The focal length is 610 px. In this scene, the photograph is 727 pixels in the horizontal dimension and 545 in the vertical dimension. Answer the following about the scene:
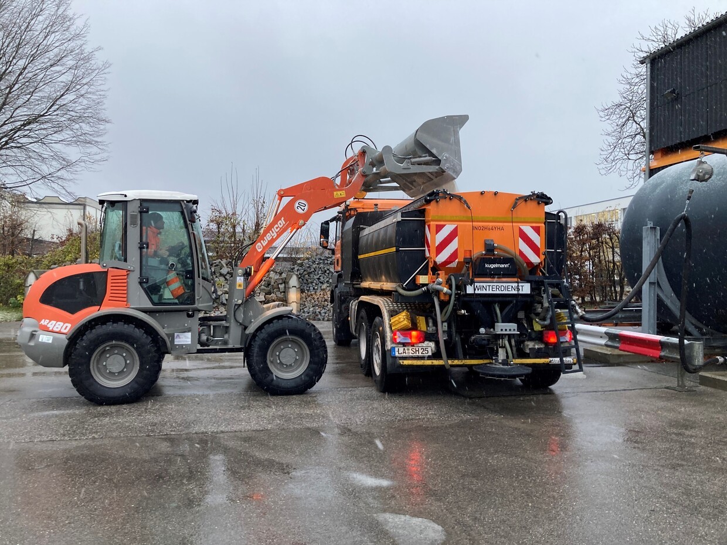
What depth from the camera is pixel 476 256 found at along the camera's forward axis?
7.10 metres

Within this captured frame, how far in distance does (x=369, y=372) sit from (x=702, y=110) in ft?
44.1

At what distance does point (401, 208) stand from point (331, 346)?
6.18 metres

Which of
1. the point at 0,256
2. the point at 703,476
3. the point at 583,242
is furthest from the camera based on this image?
the point at 0,256

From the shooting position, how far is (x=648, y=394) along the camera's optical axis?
24.9 ft

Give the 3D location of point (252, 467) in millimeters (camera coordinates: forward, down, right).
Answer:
(4898, 1568, -891)

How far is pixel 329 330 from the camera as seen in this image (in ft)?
54.4

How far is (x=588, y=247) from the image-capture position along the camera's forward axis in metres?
17.7

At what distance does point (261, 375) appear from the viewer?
24.6 feet

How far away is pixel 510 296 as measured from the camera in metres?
7.08

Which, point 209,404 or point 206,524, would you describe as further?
point 209,404

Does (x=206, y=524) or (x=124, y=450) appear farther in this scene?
(x=124, y=450)

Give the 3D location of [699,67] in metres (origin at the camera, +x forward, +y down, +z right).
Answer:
(16.69, -5.60, 9.19)

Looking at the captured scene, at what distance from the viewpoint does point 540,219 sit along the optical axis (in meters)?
7.36

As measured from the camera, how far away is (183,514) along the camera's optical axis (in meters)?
3.98

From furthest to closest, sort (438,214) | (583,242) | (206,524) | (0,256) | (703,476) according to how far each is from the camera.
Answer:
(0,256) → (583,242) → (438,214) → (703,476) → (206,524)

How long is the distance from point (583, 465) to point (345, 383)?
13.6 feet

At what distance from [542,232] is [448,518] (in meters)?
4.34

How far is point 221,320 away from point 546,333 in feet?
13.8

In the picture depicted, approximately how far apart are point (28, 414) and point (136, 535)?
12.7ft

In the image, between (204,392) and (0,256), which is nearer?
(204,392)

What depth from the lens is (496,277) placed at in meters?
7.13

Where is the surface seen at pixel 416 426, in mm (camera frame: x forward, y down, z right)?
(6168, 1554, 536)
